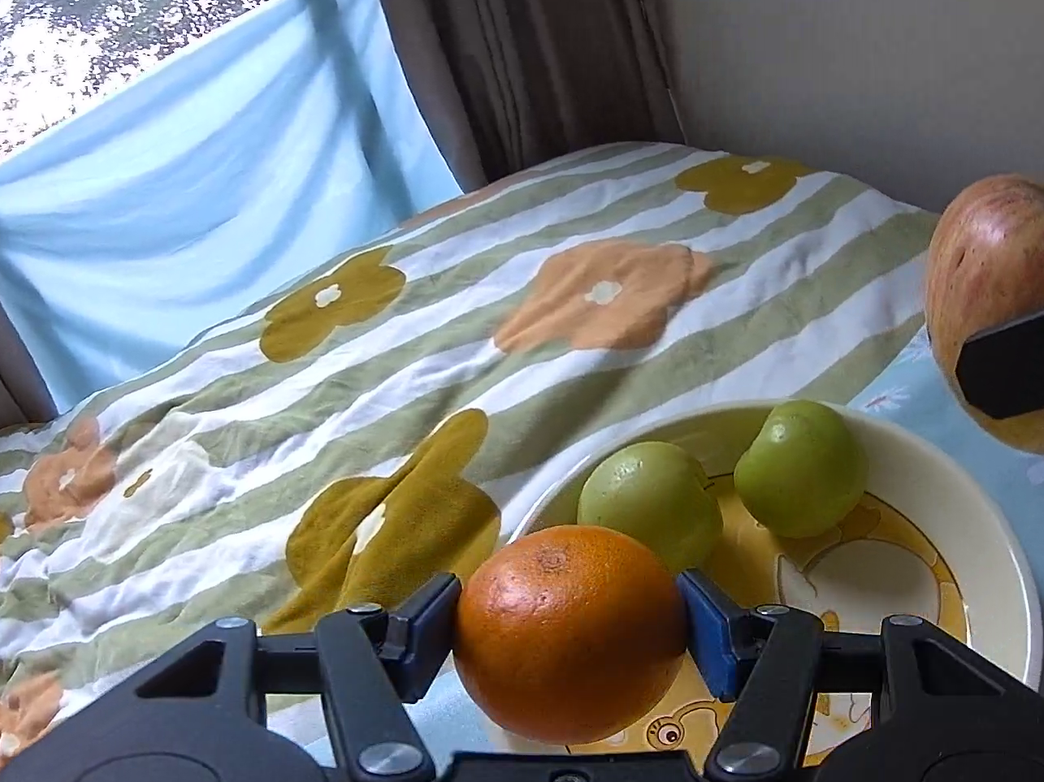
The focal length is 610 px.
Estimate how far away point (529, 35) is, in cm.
109.9
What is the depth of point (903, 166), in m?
0.83
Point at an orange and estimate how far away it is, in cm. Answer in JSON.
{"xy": [572, 623], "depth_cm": 11.6}
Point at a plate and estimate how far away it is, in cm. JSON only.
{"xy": [924, 546], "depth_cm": 21.0}
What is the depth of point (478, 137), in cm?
123.6
